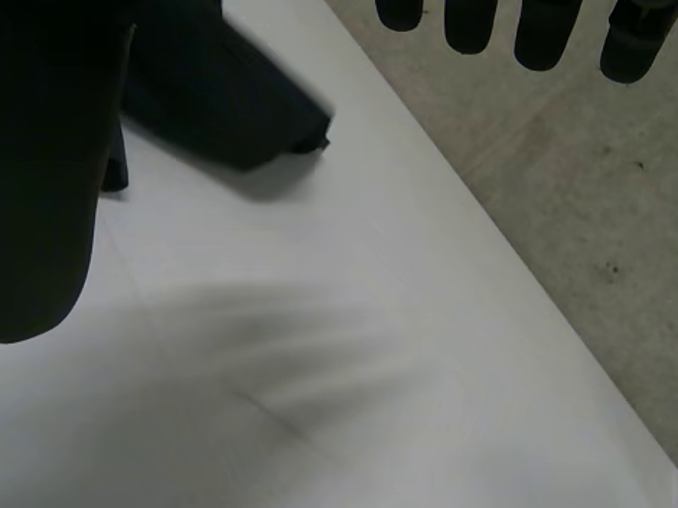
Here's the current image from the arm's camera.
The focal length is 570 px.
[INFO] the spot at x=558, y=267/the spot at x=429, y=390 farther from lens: The spot at x=558, y=267
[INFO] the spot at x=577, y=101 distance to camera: 65.3 centimetres
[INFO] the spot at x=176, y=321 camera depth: 23.9 centimetres
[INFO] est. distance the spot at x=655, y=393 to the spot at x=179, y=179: 55.0 centimetres
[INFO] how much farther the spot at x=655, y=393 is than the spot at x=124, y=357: 38.7 centimetres
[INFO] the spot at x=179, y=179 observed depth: 30.7 centimetres
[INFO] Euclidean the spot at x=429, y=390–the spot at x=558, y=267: 39.0 centimetres
